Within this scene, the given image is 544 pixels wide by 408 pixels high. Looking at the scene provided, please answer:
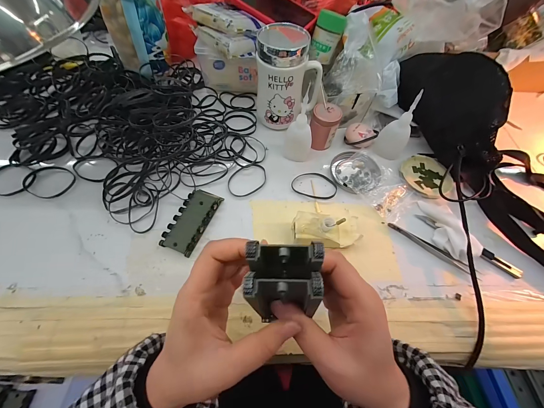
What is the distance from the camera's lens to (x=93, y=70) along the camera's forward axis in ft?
1.383

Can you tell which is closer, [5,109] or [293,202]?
[293,202]

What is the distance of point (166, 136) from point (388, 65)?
1.329ft

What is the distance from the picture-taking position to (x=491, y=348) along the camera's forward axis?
25.6 centimetres

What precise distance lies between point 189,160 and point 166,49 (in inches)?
9.50

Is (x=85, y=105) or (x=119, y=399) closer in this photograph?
(x=119, y=399)

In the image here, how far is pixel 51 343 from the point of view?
242 mm

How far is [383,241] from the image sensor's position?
1.058ft

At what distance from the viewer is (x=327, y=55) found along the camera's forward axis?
41.6cm

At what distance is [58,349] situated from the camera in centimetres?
24.1

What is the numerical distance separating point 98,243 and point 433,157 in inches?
20.75

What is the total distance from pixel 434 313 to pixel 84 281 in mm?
425

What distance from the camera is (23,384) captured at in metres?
0.411

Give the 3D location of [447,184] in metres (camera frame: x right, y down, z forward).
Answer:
(0.281, -0.031, 0.367)

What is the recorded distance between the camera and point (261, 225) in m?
0.329

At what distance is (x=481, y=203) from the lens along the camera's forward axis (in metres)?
0.350

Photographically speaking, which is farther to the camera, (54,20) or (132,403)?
(54,20)

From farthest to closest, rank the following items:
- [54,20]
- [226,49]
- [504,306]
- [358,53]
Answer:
[358,53] → [226,49] → [504,306] → [54,20]

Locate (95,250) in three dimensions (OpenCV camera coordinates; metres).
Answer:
(-0.231, 0.060, 0.301)

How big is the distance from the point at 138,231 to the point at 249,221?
0.151m

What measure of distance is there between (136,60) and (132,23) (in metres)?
0.058

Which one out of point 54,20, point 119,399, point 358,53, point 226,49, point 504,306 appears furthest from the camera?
point 358,53

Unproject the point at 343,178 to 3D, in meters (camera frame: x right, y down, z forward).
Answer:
(0.115, -0.042, 0.367)
